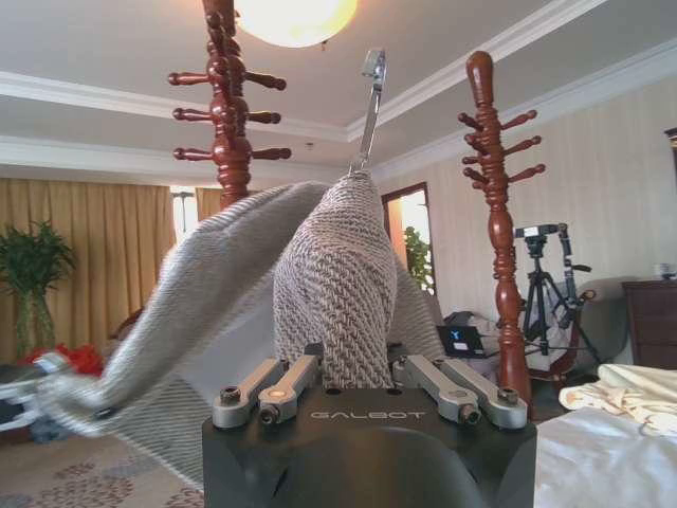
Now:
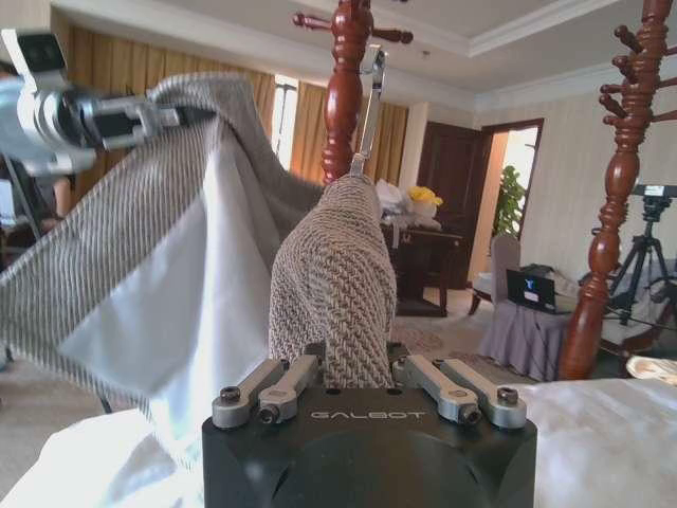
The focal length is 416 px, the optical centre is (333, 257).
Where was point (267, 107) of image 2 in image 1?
[167, 215]
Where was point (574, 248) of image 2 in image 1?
[485, 288]
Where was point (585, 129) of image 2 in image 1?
[462, 185]
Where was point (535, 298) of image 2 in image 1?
[465, 347]
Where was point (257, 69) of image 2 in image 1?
[151, 183]
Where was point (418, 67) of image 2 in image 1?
[306, 156]
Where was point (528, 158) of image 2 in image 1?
[423, 216]
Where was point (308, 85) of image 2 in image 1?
[205, 189]
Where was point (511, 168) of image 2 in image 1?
[411, 228]
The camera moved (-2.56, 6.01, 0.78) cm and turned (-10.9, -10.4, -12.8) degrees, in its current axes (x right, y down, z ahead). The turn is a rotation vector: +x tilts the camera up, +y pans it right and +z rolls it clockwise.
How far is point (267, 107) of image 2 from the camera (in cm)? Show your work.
In image 1: (167, 215)
Lens distortion: small
Corrected for the turn = (167, 215) rotated by (10.9, 10.4, 12.8) degrees = (266, 109)
Disparity in y = 109 - 107 = 2 px, too small to triangulate
Estimated depth: about 504.7 cm
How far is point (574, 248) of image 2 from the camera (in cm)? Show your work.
In image 1: (485, 288)
Lens distortion: small
Corrected for the turn = (485, 288) rotated by (10.9, 10.4, 12.8) degrees = (574, 253)
Disparity in y = 253 - 248 = 5 px, too small to triangulate
Estimated depth: about 395.6 cm
